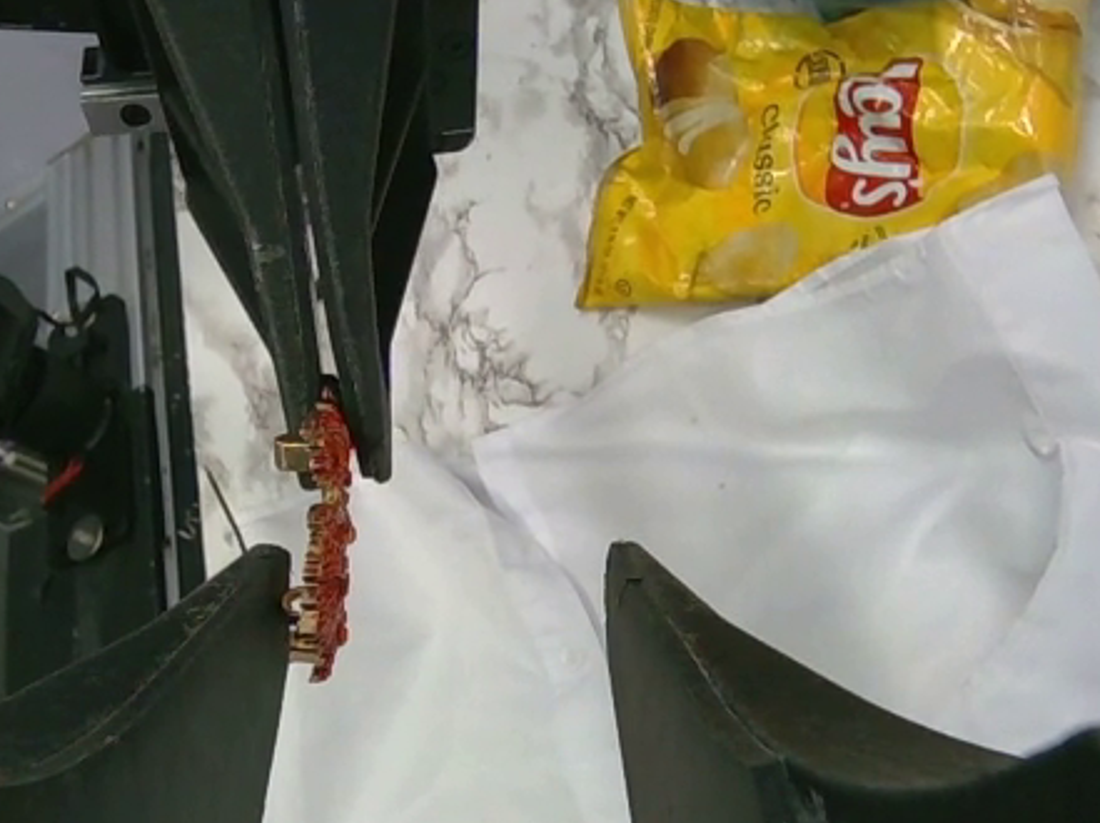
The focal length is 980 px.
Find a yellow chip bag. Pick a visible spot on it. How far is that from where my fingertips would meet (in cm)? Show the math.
Where the fingertips would meet: at (445, 566), depth ≈ 14.9 cm
Yellow chip bag: at (809, 143), depth ≈ 45.4 cm
Ahead = object depth − fingertip depth = 45.4 − 14.9 = 30.5 cm
Right of the fingertips ≈ 15.7 cm
Down from the fingertips ≈ -15.6 cm
Straight-line distance = √(ahead² + right² + down²) = √(30.5² + 15.7² + (-15.6)²) = 37.7 cm
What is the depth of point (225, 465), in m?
0.597
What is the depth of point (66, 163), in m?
0.817
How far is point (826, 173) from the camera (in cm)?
44.2
